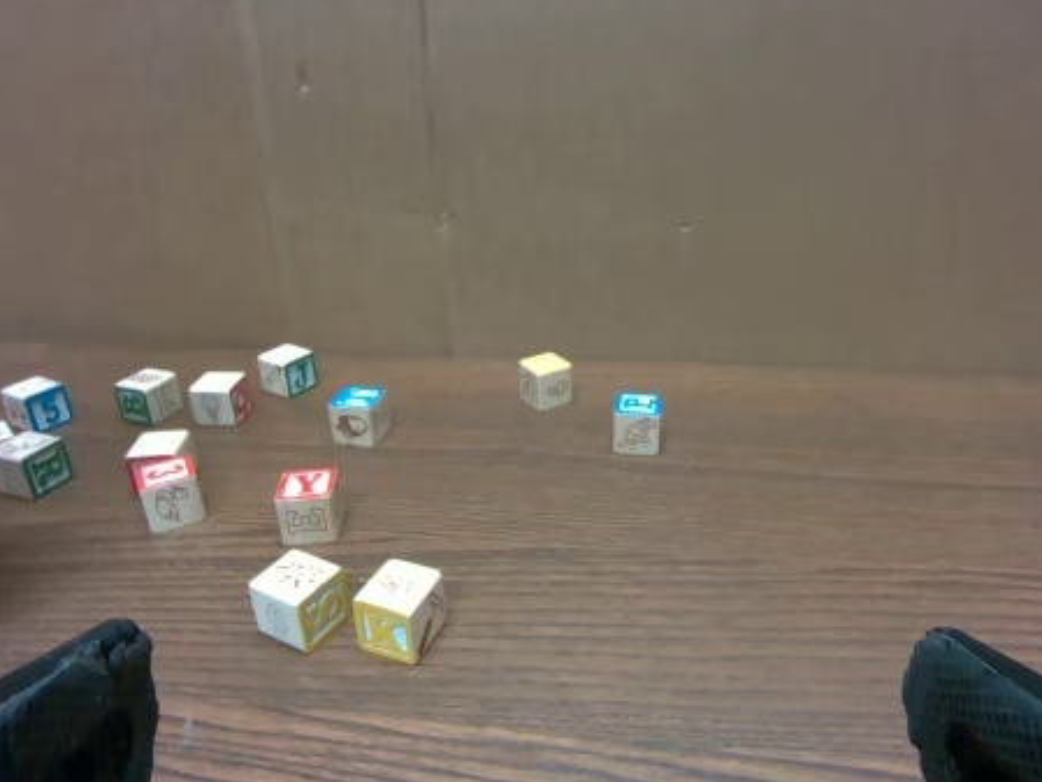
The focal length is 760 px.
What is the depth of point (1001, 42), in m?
0.499
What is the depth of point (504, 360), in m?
0.639
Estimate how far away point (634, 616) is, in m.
0.358
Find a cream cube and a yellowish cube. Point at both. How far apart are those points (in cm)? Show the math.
Cream cube: at (300, 588), depth ≈ 33.5 cm
Yellowish cube: at (402, 597), depth ≈ 32.8 cm
Offset across the image ≈ 4.7 cm
Depth offset = 33.5 - 32.8 = 0.7 cm
Distance = √(offset across the image² + depth offset²) = √(4.7² + 0.7²) = 4.8 cm
